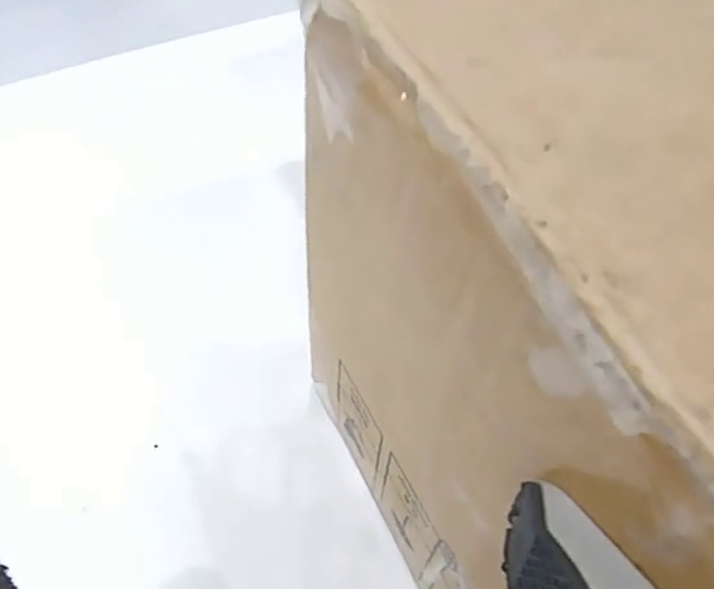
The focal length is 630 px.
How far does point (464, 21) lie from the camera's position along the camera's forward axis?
0.436 feet

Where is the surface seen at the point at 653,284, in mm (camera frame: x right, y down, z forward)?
(44, -1, 100)

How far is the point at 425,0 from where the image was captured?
137 millimetres

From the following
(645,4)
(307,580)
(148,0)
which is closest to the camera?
(645,4)

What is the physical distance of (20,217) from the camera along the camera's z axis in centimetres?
32.6

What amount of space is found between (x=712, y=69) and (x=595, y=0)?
25 mm

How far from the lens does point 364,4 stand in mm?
140

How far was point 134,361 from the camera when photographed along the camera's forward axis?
0.274m

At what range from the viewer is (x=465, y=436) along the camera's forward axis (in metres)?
0.148

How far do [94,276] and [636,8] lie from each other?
251mm

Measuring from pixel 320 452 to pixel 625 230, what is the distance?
172 millimetres

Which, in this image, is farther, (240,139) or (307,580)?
(240,139)

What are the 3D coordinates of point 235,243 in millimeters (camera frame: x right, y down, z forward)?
(-60, -25, 320)

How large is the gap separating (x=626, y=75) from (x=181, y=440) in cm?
20.0

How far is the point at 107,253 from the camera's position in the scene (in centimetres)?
31.3

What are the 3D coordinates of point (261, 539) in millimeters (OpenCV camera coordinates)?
(-36, 93, 226)

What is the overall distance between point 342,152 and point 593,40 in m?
0.062

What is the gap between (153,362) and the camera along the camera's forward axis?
27.4 centimetres

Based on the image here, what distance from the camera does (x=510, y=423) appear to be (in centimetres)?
12.8

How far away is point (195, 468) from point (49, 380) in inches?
3.25

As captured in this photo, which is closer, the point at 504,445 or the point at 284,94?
the point at 504,445

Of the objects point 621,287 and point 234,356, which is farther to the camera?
point 234,356

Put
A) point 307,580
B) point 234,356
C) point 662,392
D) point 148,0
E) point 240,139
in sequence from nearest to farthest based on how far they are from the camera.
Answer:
point 662,392
point 307,580
point 234,356
point 240,139
point 148,0
